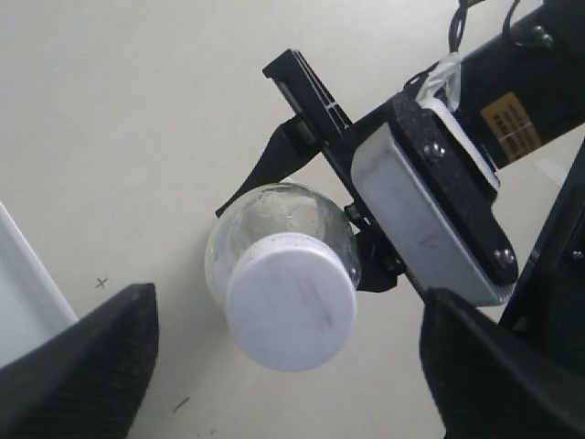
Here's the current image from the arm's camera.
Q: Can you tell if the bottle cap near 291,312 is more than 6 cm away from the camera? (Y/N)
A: Y
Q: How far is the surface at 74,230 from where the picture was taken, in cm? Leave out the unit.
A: 31.8
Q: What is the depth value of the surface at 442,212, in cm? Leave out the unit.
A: 15.1
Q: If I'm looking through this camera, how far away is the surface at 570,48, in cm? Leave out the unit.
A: 17.8
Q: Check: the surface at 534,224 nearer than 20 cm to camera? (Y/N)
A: N
